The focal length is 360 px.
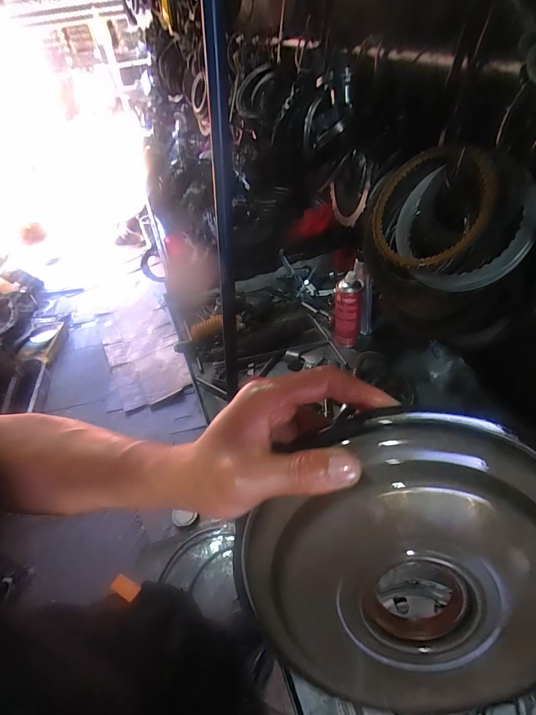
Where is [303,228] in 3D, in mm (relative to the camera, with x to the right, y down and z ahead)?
(123, -431, 1240)

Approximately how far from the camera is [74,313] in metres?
2.63

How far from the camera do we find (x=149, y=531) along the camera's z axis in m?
1.36

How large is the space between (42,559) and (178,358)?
1.10 meters

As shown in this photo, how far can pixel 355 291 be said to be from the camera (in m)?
0.83

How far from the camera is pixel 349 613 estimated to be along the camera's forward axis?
219 millimetres

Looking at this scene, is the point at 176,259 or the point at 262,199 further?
the point at 262,199

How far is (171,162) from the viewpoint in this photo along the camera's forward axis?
176.2 centimetres

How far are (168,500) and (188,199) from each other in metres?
1.53

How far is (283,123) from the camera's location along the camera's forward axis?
0.89 metres

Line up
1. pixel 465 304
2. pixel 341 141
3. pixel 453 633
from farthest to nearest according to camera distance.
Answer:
pixel 341 141
pixel 465 304
pixel 453 633

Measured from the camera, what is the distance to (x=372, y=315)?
37.08 inches

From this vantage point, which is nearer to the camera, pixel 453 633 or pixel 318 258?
pixel 453 633

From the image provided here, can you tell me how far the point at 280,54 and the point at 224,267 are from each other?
68.9 centimetres

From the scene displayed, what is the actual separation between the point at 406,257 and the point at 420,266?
1.18 inches

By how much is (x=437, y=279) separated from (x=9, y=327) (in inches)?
95.76

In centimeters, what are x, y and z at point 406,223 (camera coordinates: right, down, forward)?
(20.6, -19.7, 54.4)

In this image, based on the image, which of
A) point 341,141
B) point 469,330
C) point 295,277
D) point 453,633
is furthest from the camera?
point 295,277

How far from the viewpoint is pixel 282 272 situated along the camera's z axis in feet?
3.77

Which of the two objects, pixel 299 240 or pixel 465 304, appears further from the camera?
pixel 299 240

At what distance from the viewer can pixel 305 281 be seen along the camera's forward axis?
42.47 inches

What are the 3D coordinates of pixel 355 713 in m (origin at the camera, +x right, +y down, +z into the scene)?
(0.092, 0.374, 0.361)

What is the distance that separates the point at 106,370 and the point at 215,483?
6.996 feet
